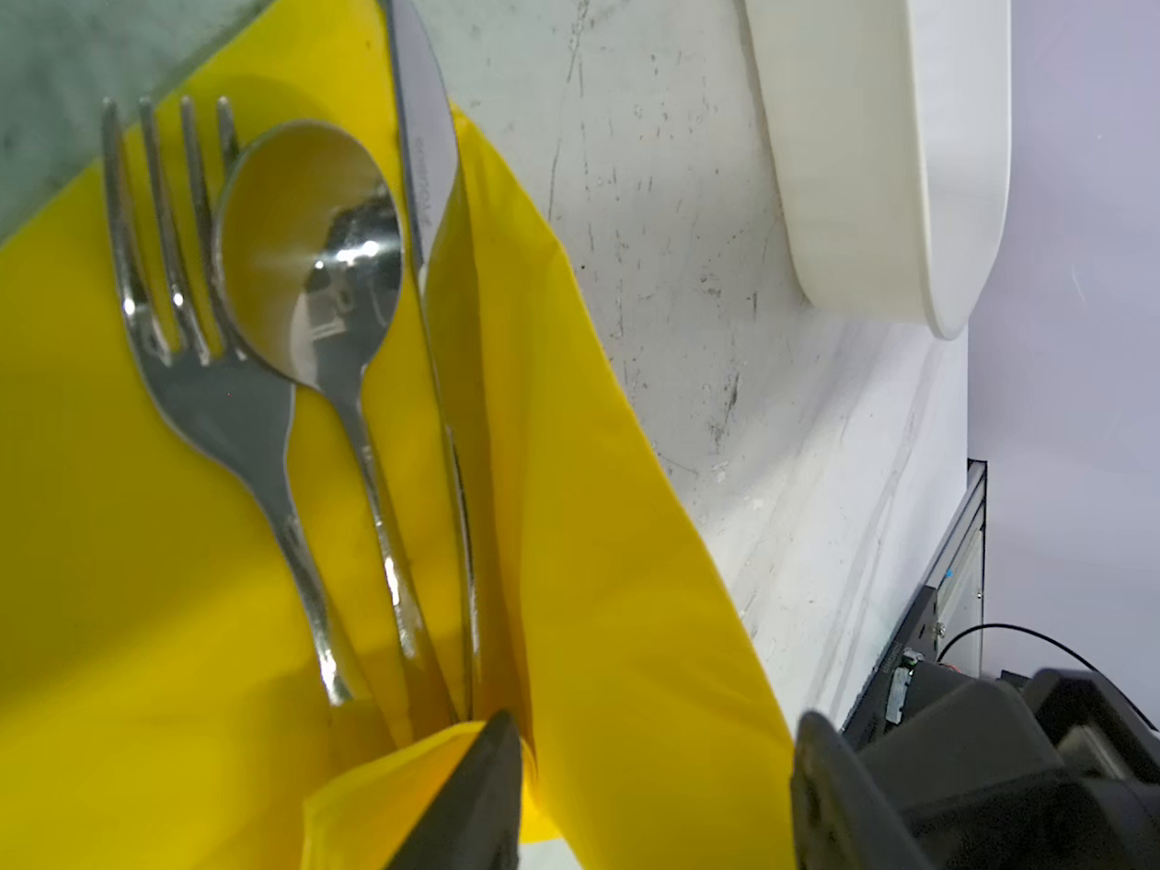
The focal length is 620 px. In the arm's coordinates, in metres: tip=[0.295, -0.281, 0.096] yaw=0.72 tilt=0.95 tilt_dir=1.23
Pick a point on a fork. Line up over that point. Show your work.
Fork: pixel (209, 387)
Going straight down, the gripper lands at: (396, 621)
Offset right in the image ≈ -0.034 m
Offset up in the image ≈ 0.050 m
Image right, in the arm's axes = (cos(yaw), sin(yaw)) = (cos(0.72), sin(0.72)) = (0.752, 0.659)
Image up, in the arm's axes = (-sin(yaw), cos(yaw)) = (-0.659, 0.752)
Move = offset right · image right + offset up · image up = -0.034 · (0.752, 0.659) + 0.050 · (-0.659, 0.752) = (-0.059, 0.015) m
Goal = tip + move = (0.295, -0.281) + (-0.059, 0.015) = (0.236, -0.266) m
Length of the move = √((-0.059)² + 0.015²) = 0.061 m
Lined up already (within 0.02 m)? 0.061 ≥ 0.02, so no
